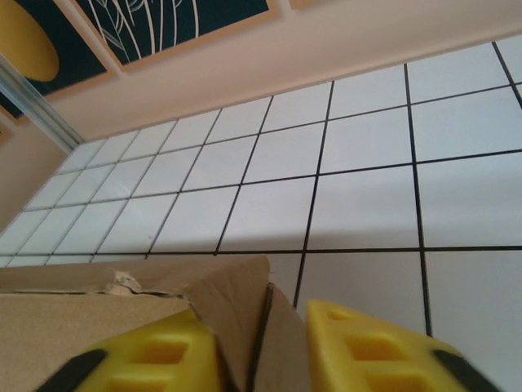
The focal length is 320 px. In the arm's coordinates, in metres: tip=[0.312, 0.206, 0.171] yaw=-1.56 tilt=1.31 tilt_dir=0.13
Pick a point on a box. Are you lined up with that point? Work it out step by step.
Box: at (258, 340)
Spot straight below the gripper: (267, 318)
Error right in the image ≈ -0.004 m
Error up in the image ≈ -0.005 m
Image right, in the arm's axes = (cos(yaw), sin(yaw)) = (cos(-1.56), sin(-1.56)) = (0.011, -1.000)
Image up, in the arm's axes = (-sin(yaw), cos(yaw)) = (1.000, 0.011)
Move = error right × image right + error up × image up = -0.004 × (0.011, -1.000) + (-0.005) × (1.000, 0.011) = (-0.005, 0.004) m
Goal = tip + move = (0.312, 0.206) + (-0.005, 0.004) = (0.307, 0.210) m
Length of the move = √((-0.005)² + 0.004²) = 0.006 m
Lined up (within 0.02 m)? 0.006 < 0.02, so yes
